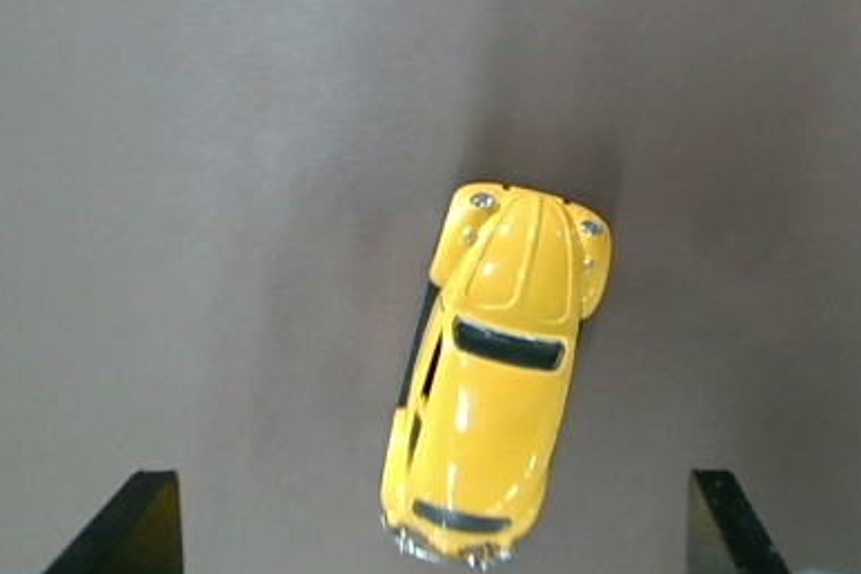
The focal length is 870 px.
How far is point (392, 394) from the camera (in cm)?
25.4
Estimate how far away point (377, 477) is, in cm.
25.7
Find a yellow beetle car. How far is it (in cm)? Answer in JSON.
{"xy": [521, 254], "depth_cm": 21.9}
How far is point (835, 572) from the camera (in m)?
0.267
